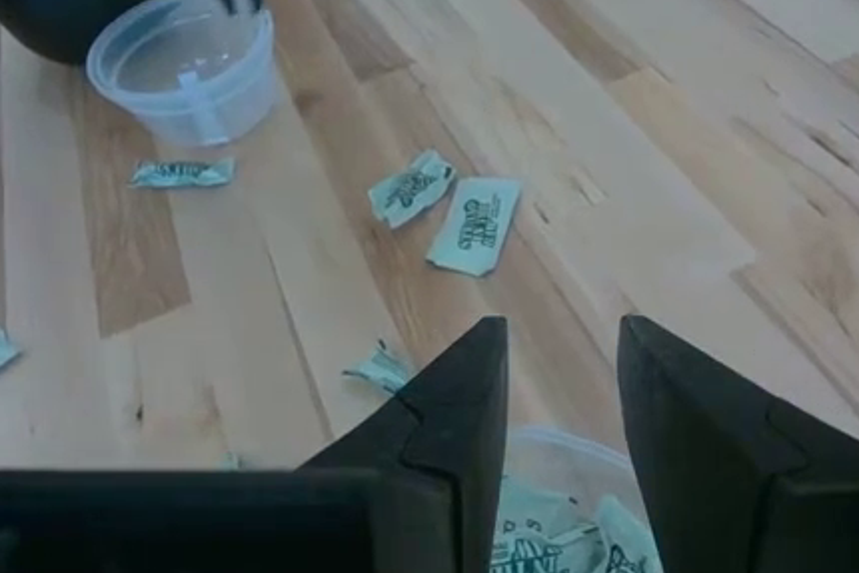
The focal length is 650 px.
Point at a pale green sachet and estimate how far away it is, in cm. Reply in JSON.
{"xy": [466, 248], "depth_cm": 33.8}
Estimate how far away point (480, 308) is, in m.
0.318
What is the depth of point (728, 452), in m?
0.066
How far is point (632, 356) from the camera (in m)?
0.097
